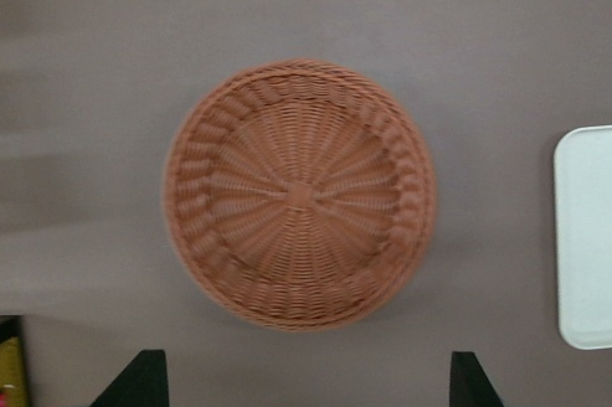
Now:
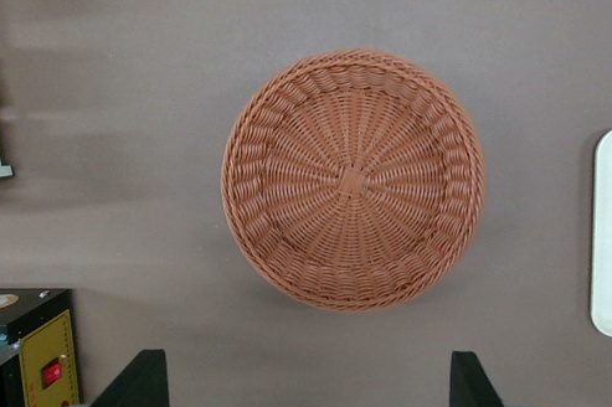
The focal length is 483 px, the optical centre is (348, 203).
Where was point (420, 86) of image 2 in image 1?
[362, 94]
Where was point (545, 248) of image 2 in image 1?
[508, 258]
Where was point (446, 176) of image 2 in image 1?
[397, 187]
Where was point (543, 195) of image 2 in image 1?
[502, 203]
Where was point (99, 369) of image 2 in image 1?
[51, 397]
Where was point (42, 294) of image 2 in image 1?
out of view
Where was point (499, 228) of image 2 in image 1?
[458, 239]
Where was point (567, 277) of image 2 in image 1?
[533, 287]
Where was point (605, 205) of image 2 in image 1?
[568, 211]
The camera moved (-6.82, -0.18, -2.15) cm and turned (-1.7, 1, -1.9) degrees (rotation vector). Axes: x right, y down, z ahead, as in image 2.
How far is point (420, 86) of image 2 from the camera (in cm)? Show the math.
Match in image 1: (362, 94)
Lens distortion: small
With the camera's turn undone = (362, 94) rotated by (1.7, -1, 1.9) degrees = (358, 79)
Disparity in x = 358 - 420 = -62 px
Pixels from centre = 358 - 348 = 10 px
Depth = (focal length · move right - pixels from centre · move ahead) / disparity = (483 · (-6.82) - 10 · (-2.15)) / (-62) = (-3294.06 - (-21.5)) / (-62) = -3272.56 / (-62) = 52.8 cm
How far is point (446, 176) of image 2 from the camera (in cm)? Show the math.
Match in image 1: (397, 187)
Lens distortion: small
With the camera's turn undone = (397, 187) rotated by (1.7, -1, 1.9) degrees = (389, 174)
Disparity in x = 389 - 446 = -57 px
Pixels from centre = 389 - 348 = 41 px
Depth = (focal length · move right - pixels from centre · move ahead) / disparity = (483 · (-6.82) - 41 · (-2.15)) / (-57) = (-3294.06 - (-88.15)) / (-57) = -3205.91 / (-57) = 56.2 cm
